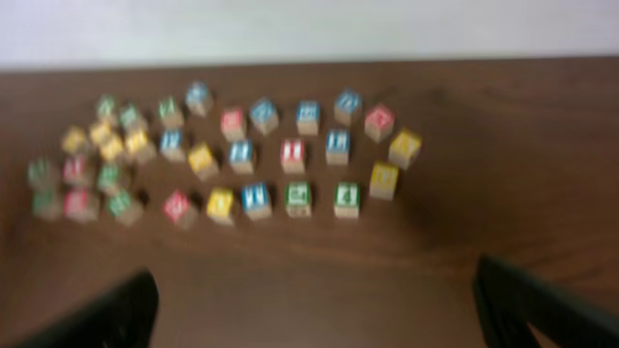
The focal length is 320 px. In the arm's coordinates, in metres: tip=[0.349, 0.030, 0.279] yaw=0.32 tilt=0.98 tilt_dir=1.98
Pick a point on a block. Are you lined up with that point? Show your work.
Block: pixel (381, 117)
Going straight down, the gripper lands at: (341, 340)
Error right in the picture: about 0.070 m
Error up in the picture: about 0.275 m
Picture right, in the arm's axes = (cos(yaw), sin(yaw)) = (cos(0.32), sin(0.32)) = (0.949, 0.315)
Picture up, in the arm's axes = (-sin(yaw), cos(yaw)) = (-0.315, 0.949)
Move = error right * picture right + error up * picture up = 0.070 * (0.949, 0.315) + 0.275 * (-0.315, 0.949) = (-0.020, 0.283) m
Goal = tip + move = (0.349, 0.030) + (-0.020, 0.283) = (0.329, 0.313) m
Length of the move = sqrt((-0.020)^2 + 0.283^2) = 0.284 m
Lined up (within 0.02 m)? 0.284 >= 0.02, so no
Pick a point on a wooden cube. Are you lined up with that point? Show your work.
Wooden cube: pixel (383, 180)
Going straight down, the gripper lands at: (341, 340)
Error right in the picture: about 0.061 m
Error up in the picture: about 0.176 m
Picture right, in the arm's axes = (cos(yaw), sin(yaw)) = (cos(0.32), sin(0.32)) = (0.949, 0.315)
Picture up, in the arm's axes = (-sin(yaw), cos(yaw)) = (-0.315, 0.949)
Move = error right * picture right + error up * picture up = 0.061 * (0.949, 0.315) + 0.176 * (-0.315, 0.949) = (0.002, 0.186) m
Goal = tip + move = (0.349, 0.030) + (0.002, 0.186) = (0.351, 0.216) m
Length of the move = sqrt(0.002^2 + 0.186^2) = 0.186 m
Lined up (within 0.02 m)? 0.186 >= 0.02, so no
